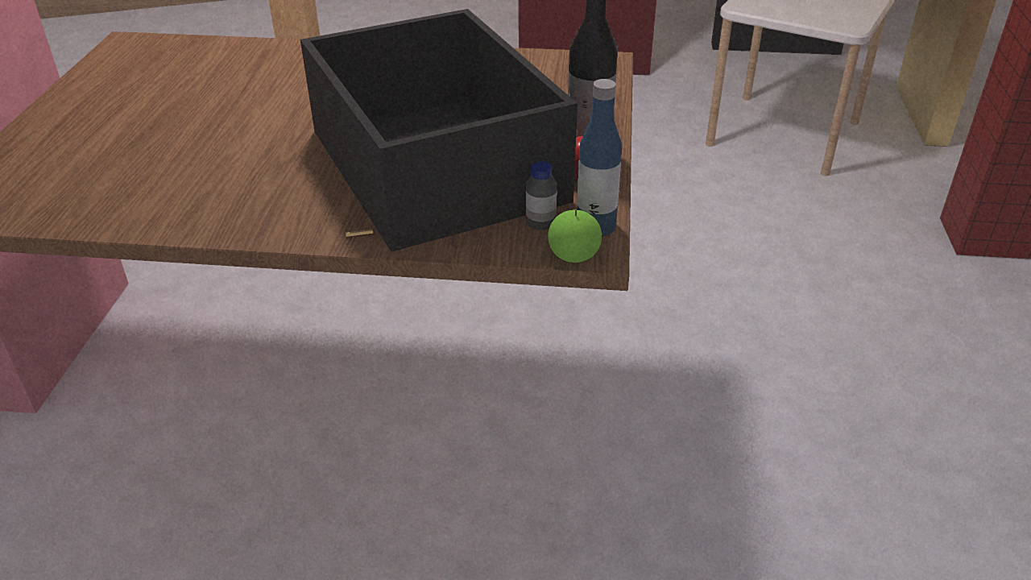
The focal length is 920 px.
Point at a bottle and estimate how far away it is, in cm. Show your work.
Location: (601, 160)
Endpoints: (595, 218), (605, 79)
Span in the image = sqrt((605 - 595)^2 + (218 - 79)^2) = 139 px
Actual span ≈ 20.5 cm
Distance from the camera = focal length * actual span / span in the image = 920 * 20.5 / 139 = 135.7 cm
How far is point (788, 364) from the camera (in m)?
2.21
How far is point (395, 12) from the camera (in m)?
3.95
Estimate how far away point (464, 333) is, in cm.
230.6
